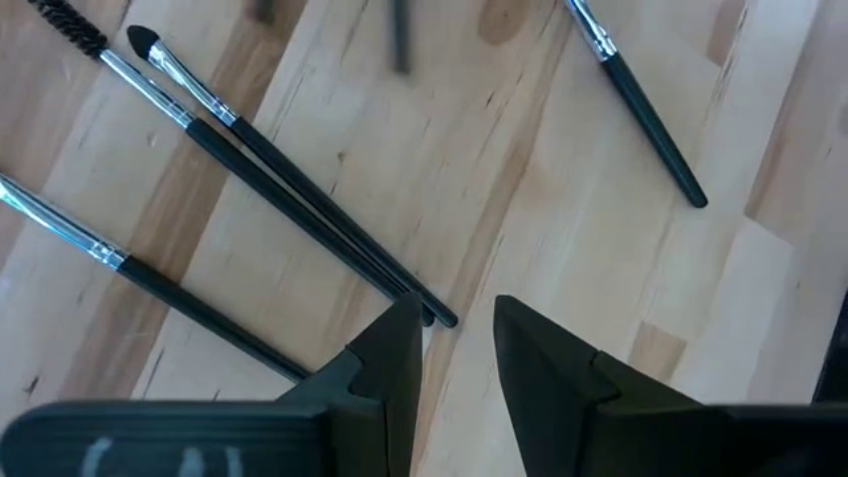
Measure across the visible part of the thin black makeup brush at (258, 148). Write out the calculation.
Real size ~ 14.0 cm
Edge pixels: (129, 27), (446, 325)
Apparent size = sqrt((446 - 129)**2 + (325 - 27)**2) = 435 px
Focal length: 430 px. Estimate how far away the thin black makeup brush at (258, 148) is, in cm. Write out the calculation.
Depth = focal length * real size / apparent size = 430 * 14.0 / 435 = 13.8 cm
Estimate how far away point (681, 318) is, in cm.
20.3
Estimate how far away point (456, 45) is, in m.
0.16
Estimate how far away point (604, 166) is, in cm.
18.4
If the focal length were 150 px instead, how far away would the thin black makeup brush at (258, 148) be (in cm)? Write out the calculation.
Depth = focal length * real size / apparent size = 150 * 14.0 / 435 = 4.8 cm
